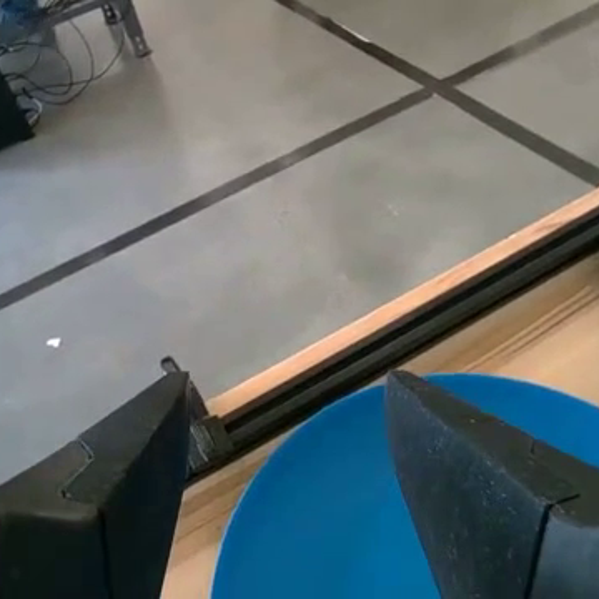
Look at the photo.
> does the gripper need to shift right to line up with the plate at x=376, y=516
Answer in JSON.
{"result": true}
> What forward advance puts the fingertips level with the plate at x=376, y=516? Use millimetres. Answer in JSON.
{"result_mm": 132}
